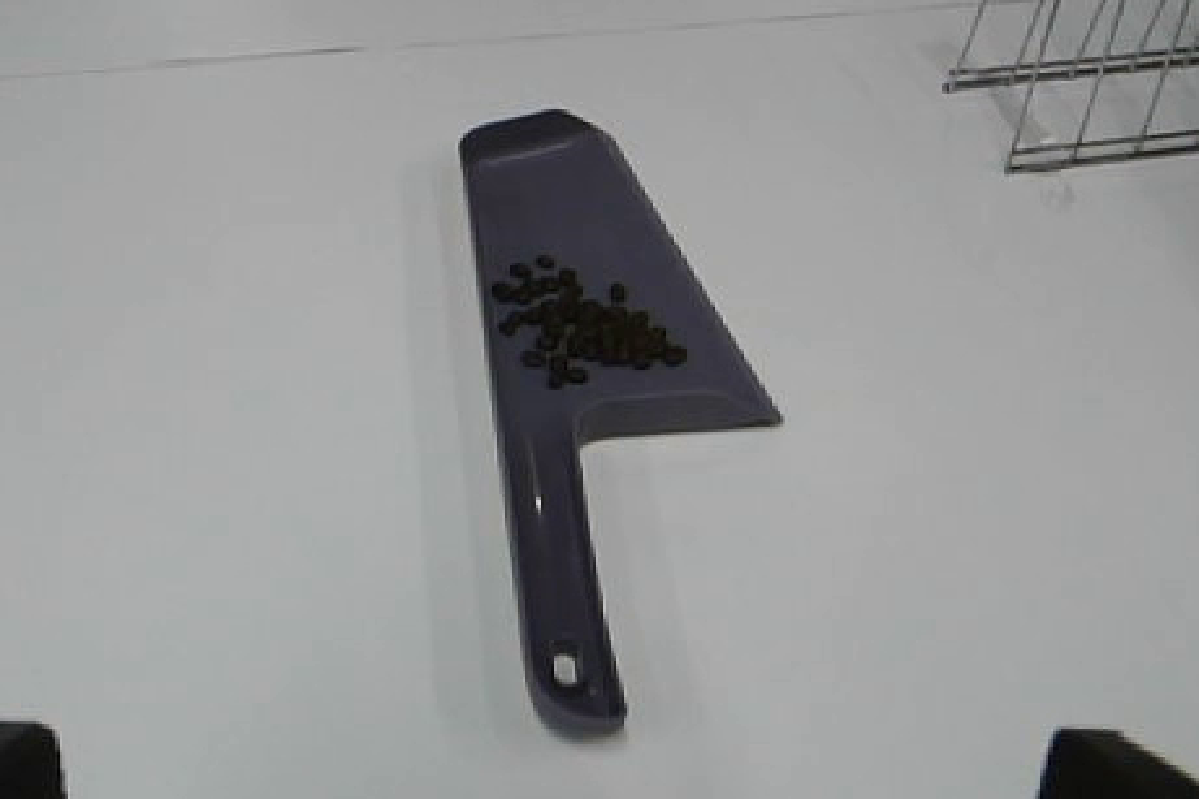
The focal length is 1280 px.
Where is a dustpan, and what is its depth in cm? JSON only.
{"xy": [565, 589], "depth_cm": 44.2}
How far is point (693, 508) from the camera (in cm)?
47.8
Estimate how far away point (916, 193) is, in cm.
62.0
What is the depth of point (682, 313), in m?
0.553
